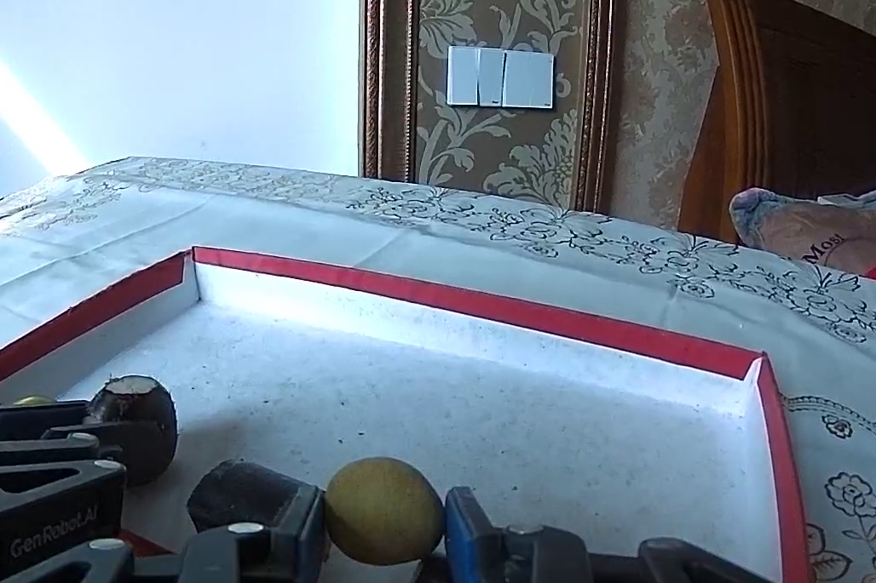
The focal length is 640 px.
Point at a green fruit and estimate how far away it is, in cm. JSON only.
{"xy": [385, 516], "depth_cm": 13.4}
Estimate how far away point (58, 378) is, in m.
0.284
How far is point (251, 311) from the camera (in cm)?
36.0
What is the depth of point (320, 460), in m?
0.250
